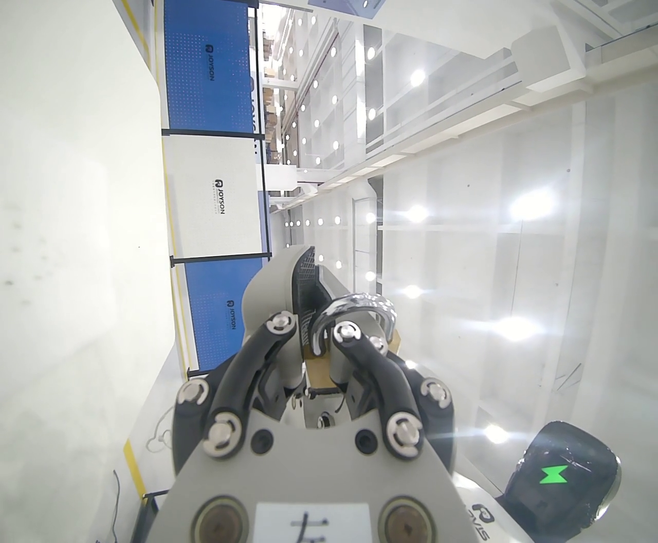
Input: So how far away from us is point <81, 79> in this picture?
Output: 243 mm
Input: distance camera the brass padlock at pixel <323, 366>
Output: 142 mm
Input: Can you tell how far point <56, 170> is from the camera?
Output: 213 mm
Input: What's the distance from my viewpoint to the silver shackle at pixel <356, 307>?
Output: 136 mm
